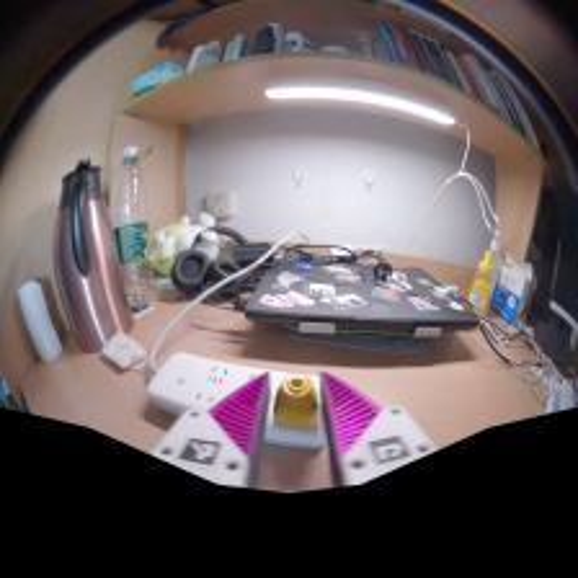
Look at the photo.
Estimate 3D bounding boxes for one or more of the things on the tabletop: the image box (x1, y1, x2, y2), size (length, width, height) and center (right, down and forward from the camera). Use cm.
1. yellow bottle: [274, 377, 317, 428]; [3.2, 1.8, 7.7]; [0.5, 10.2, 15.9] cm

